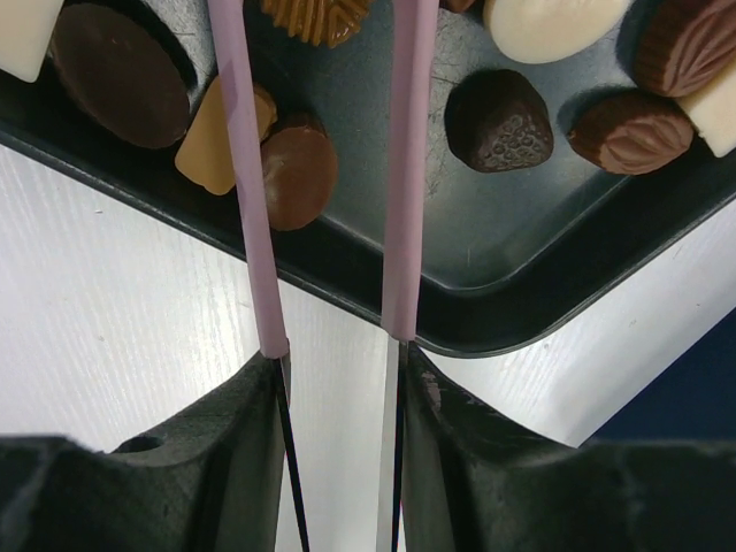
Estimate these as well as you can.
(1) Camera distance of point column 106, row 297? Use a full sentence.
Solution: The camera is separated from point column 106, row 297 by 184 mm.
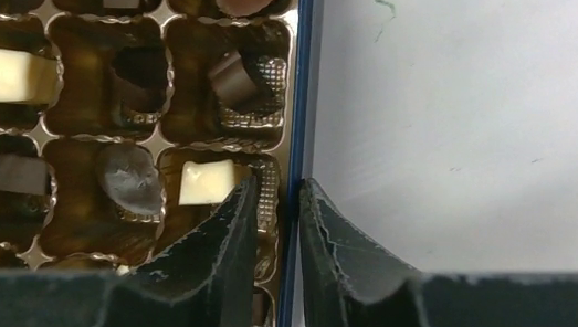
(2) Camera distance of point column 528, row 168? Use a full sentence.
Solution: The camera is separated from point column 528, row 168 by 189 mm.
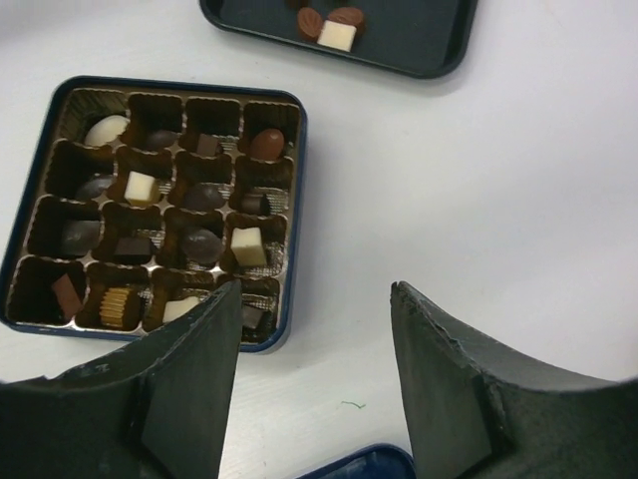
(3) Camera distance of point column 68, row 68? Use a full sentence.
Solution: The camera is separated from point column 68, row 68 by 380 mm.
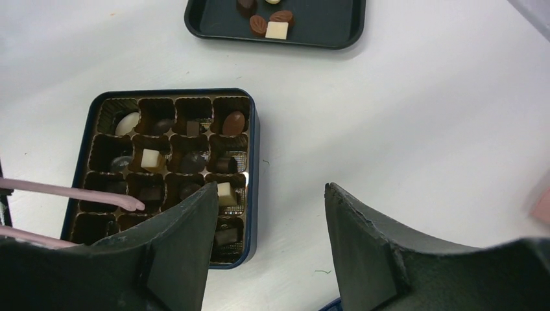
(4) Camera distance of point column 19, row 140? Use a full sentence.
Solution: The camera is separated from point column 19, row 140 by 367 mm.
